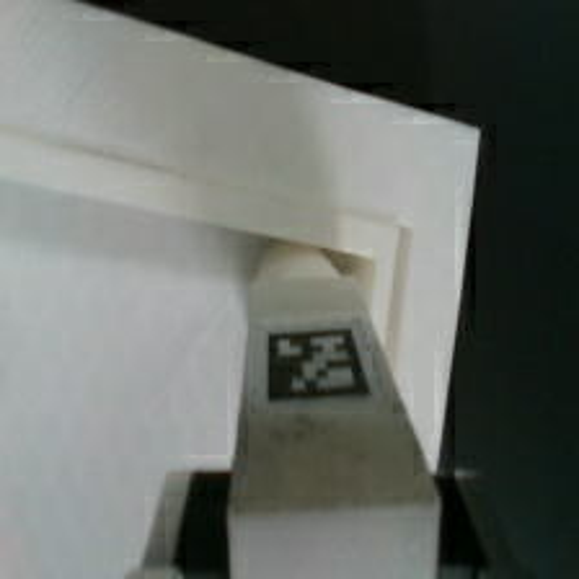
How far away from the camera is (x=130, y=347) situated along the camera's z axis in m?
0.143

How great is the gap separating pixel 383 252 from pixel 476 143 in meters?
0.036

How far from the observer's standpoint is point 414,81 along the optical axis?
0.151 metres

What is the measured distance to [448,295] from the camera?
0.445ft

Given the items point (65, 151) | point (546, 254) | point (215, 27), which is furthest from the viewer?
point (546, 254)

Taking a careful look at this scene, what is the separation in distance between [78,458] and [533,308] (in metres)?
0.184

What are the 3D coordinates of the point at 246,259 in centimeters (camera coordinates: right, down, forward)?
(-1.7, -0.5, 14.6)

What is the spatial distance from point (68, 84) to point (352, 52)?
9.0cm

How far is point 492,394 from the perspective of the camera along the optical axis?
17.8 centimetres

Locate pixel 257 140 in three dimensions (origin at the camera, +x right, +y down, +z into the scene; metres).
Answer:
(-0.010, -0.023, 0.116)

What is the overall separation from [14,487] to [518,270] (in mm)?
198

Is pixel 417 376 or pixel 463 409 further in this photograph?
pixel 463 409

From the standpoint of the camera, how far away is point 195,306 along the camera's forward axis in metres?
0.145

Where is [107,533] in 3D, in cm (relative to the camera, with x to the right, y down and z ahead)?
(-6.8, 5.1, 15.1)

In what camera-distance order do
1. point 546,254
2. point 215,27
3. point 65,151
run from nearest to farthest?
point 65,151 < point 215,27 < point 546,254

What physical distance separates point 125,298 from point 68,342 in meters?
0.020

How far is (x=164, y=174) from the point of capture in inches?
4.44

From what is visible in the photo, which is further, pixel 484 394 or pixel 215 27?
pixel 484 394

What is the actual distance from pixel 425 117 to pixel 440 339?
0.042m

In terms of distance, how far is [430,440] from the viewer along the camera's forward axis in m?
0.142

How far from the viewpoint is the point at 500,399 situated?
0.179 meters

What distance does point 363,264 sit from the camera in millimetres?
133

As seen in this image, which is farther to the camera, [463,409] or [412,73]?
[463,409]
